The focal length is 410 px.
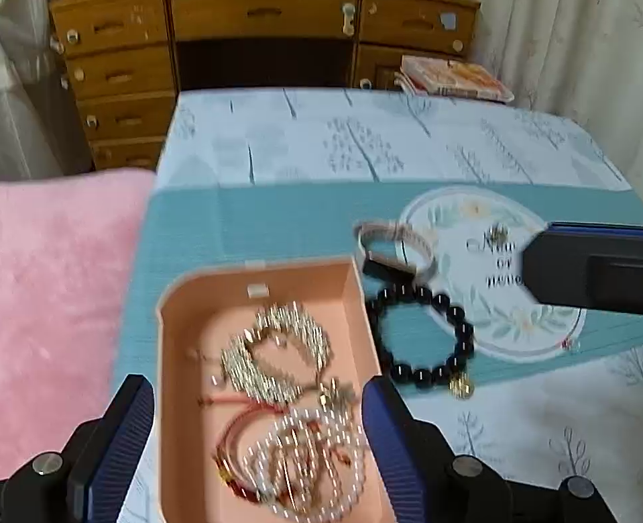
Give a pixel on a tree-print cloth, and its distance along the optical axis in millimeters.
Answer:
(322,139), 462 millimeters

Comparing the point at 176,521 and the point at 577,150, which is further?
the point at 577,150

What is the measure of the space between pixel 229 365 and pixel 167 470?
0.282 feet

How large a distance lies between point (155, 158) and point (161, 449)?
3.896 ft

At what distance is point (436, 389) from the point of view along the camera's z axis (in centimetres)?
27.6

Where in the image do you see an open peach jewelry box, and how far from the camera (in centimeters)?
(182, 361), 26.0 centimeters

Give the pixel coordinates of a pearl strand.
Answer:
(309, 468)

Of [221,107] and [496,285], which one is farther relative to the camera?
[221,107]

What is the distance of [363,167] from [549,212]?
0.738ft

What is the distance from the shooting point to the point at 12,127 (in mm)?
912

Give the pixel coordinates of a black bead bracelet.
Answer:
[423,341]

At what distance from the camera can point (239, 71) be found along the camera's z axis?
1115 millimetres

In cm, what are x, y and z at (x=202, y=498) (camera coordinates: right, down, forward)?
(-6.6, 14.2, 21.0)

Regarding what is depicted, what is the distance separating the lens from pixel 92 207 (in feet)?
1.753

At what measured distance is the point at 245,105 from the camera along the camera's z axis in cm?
50.4

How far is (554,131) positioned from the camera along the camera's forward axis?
0.566 metres

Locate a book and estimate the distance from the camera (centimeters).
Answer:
(452, 76), 88.7 centimeters

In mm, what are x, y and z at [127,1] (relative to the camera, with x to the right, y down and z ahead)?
(-468, -689, 827)

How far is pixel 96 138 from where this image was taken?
3.693 ft

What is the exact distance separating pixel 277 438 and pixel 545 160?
1.627ft

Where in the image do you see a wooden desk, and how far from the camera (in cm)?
(255, 19), 93.5 cm

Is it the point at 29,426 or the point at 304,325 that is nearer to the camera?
the point at 304,325

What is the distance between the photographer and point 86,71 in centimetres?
94.9
